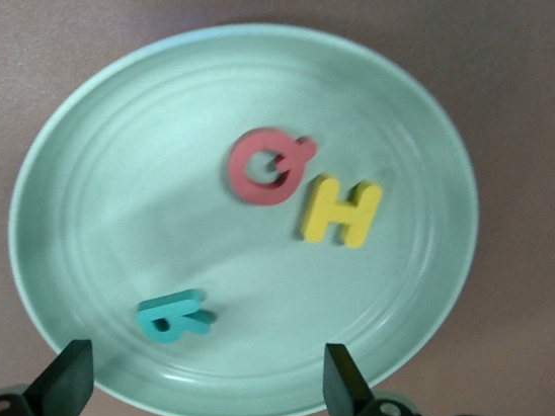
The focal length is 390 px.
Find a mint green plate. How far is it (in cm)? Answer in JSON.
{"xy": [108, 149], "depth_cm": 16.6}
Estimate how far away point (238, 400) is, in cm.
22.0
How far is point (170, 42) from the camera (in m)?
0.128
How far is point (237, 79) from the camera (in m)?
0.156
